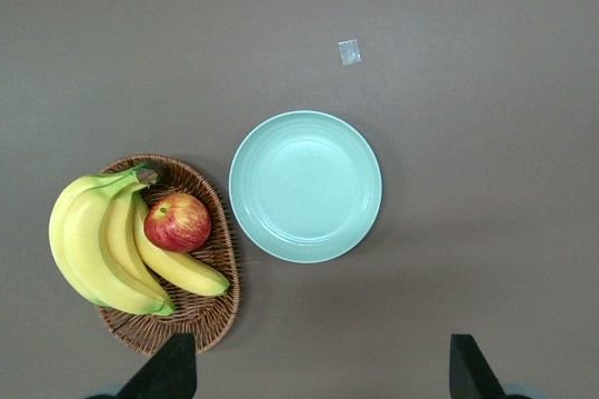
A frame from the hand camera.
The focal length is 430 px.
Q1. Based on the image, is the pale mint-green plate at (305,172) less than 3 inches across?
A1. No.

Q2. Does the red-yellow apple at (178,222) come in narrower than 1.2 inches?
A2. No.

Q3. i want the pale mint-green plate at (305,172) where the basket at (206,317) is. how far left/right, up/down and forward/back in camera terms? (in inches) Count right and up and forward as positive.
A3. -5.5, -7.8, 0.9

